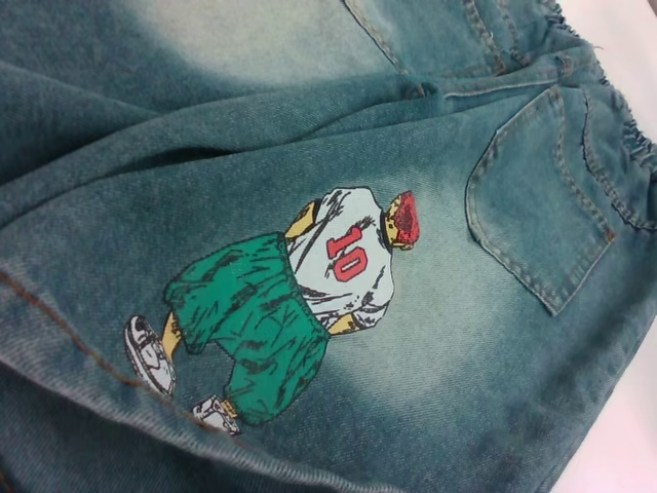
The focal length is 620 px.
the hem at (62,340) distance to camera (cm)	16.5
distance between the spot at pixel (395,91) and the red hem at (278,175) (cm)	Not found.
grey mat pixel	Not in view.
